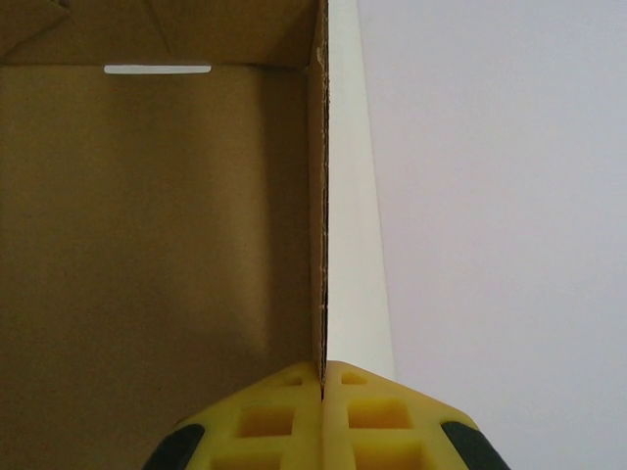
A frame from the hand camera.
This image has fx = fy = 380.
If you measured from the camera, would point (437, 192) or point (122, 364) be closer?
Answer:
point (122, 364)
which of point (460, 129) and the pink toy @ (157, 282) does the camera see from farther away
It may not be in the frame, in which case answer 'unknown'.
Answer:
unknown
How far into the scene is point (247, 70), counting from the camera? Give it in millimeters. Number only.
Answer:
136
Find the box floor. Give the pixel, then the depth in millimeters. It may not be in the frame, in which case answer 'unknown'.
Answer:
(157, 245), 129 millimetres
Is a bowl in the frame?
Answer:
No
